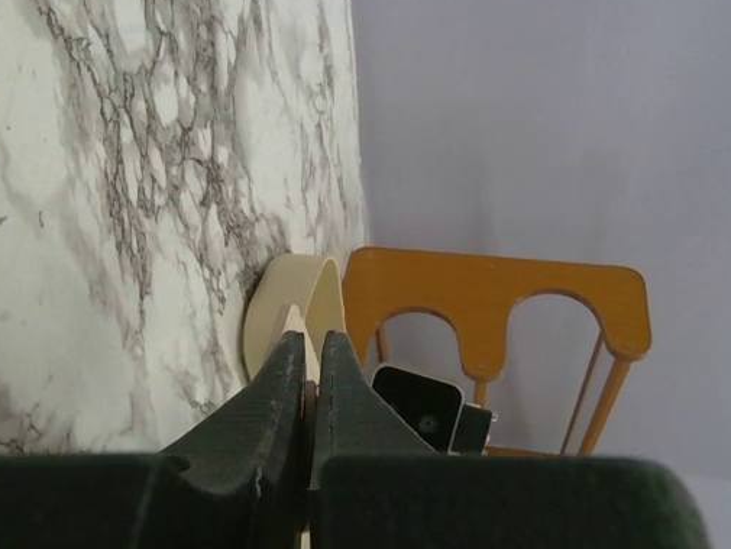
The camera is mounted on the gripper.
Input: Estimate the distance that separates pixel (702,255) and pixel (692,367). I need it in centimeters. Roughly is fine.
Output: 20
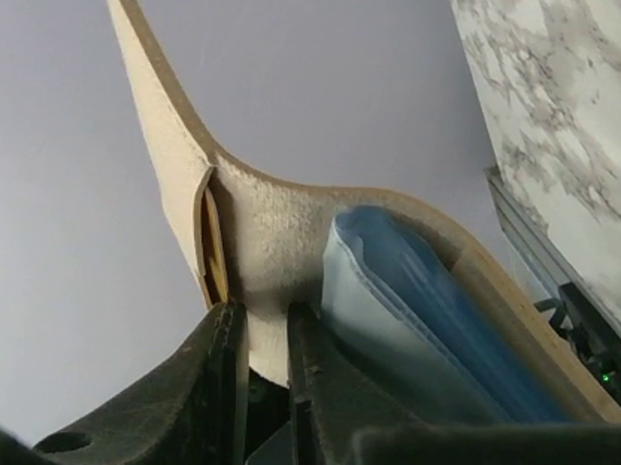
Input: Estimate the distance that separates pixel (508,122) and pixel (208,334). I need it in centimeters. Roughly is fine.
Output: 40
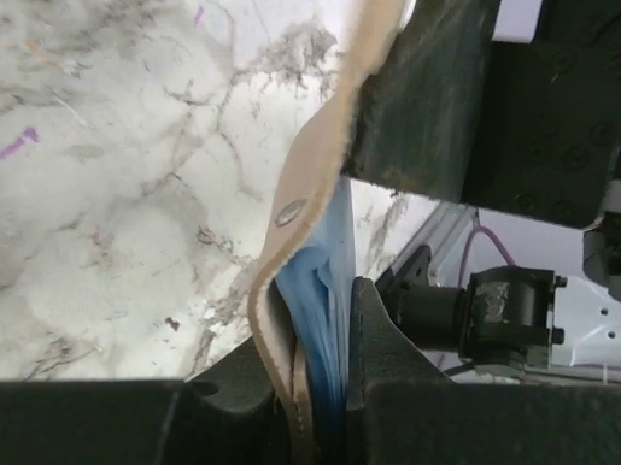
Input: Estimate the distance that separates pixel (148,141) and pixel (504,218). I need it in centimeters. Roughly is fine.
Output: 61
